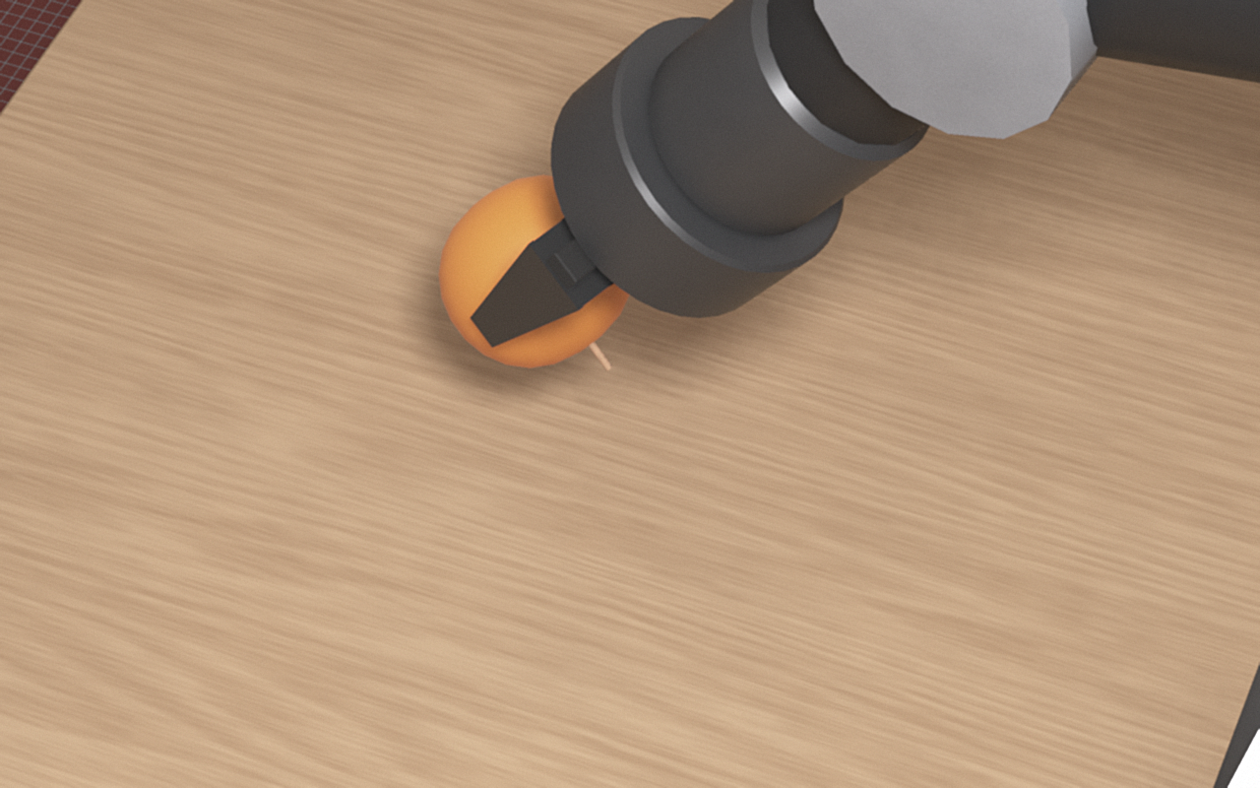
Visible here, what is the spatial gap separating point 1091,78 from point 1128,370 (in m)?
0.15

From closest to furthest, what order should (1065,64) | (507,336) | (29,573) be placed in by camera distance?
(1065,64), (507,336), (29,573)

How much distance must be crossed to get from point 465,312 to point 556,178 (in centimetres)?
7.8

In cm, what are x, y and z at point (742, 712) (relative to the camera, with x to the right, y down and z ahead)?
(3.6, 10.2, 87.9)

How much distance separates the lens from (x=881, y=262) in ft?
3.29

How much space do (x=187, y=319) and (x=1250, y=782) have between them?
0.56 m

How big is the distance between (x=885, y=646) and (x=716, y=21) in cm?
23.7

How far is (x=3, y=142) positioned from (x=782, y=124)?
40.0cm

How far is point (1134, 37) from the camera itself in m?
0.66

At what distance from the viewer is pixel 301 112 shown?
1.04 metres

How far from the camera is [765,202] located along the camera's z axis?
2.513 feet

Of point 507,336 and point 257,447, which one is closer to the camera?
point 507,336

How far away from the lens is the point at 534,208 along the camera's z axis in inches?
33.59

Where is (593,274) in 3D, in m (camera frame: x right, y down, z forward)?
(-0.011, -0.035, 0.806)

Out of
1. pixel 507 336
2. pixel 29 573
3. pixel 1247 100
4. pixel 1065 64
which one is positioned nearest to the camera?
pixel 1065 64

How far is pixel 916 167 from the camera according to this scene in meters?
1.03

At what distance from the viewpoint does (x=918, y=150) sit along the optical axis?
1.04 m

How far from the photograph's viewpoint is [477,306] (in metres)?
0.85

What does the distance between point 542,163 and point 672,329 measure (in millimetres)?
94

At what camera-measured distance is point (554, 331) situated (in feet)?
2.81

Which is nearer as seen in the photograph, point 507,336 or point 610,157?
point 610,157

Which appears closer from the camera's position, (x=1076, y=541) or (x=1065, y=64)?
(x=1065, y=64)

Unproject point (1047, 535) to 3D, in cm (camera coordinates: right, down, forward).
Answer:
(14.1, 4.8, 92.6)
